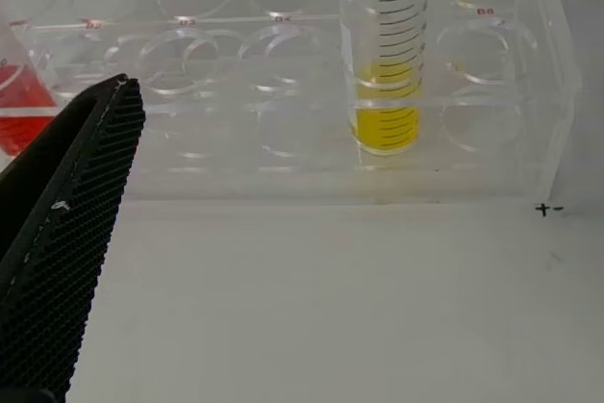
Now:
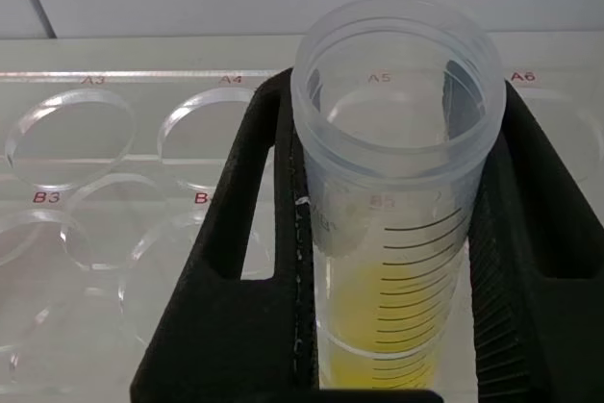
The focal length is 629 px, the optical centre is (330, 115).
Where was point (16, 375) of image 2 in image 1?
[183, 114]
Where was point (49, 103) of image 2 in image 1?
out of view
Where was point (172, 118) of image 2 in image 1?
out of view
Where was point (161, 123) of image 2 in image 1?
out of view
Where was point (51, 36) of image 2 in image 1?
out of view
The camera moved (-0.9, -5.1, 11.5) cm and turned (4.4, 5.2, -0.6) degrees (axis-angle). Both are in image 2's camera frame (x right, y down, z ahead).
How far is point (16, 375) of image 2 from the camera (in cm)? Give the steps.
In image 1: (183, 114)
Lens distortion: small
Without the rotation = (183, 114) rotated by (-4.4, -5.2, 0.6) degrees = (121, 161)
Disparity in y = 161 - 375 = -214 px
Pixels from centre = 161 - 115 = 46 px
Depth = (focal length × move down - pixels from centre × move ahead) / disparity = (629 × (-5.1) - 46 × 11.5) / (-214) = (-3207.9 - 529) / (-214) = -3736.9 / (-214) = 17.5 cm
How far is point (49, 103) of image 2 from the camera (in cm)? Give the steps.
In image 1: out of view, so can't triangulate
Estimated depth ≈ 25.3 cm
